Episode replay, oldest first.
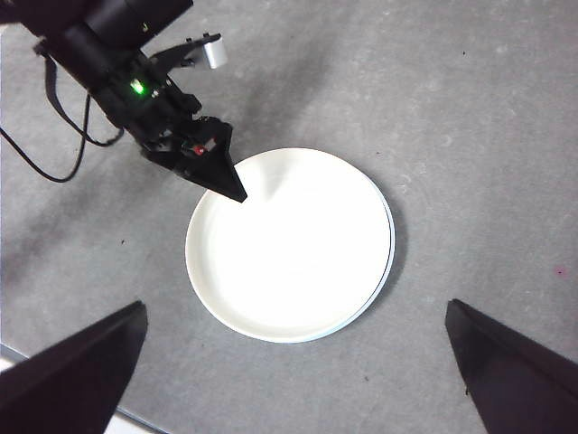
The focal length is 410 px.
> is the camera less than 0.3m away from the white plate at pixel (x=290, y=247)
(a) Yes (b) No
b
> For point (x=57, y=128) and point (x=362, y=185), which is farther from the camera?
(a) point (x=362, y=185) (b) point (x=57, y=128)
b
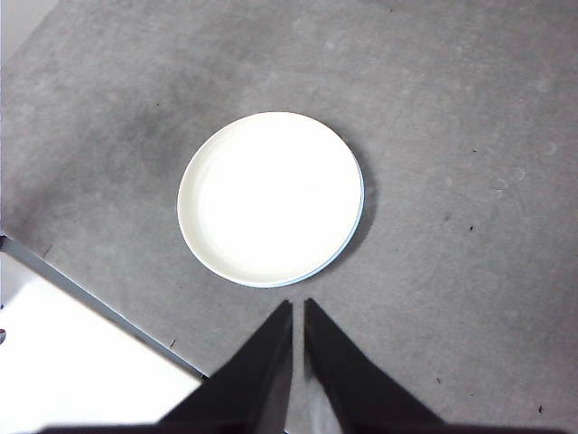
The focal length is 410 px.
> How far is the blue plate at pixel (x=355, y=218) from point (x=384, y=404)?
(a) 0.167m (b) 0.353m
b
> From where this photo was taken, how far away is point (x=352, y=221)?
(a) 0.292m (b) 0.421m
b
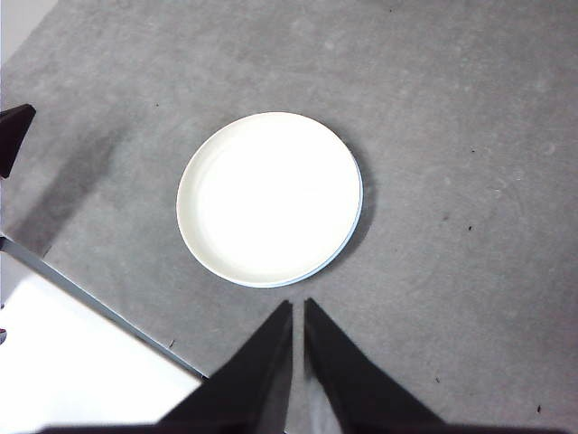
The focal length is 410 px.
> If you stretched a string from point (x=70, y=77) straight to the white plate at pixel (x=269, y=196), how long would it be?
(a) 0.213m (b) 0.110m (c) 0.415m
c
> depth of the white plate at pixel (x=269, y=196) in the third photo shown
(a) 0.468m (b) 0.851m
a
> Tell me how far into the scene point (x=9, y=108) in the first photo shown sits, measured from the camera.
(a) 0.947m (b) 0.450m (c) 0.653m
c
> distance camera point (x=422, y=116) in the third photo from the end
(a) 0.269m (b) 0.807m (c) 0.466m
c
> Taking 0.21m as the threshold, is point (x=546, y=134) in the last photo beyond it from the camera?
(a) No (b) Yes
b
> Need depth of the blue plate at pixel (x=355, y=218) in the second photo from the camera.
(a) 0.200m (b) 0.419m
b
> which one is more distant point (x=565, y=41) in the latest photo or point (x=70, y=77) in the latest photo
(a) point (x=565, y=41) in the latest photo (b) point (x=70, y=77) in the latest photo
b
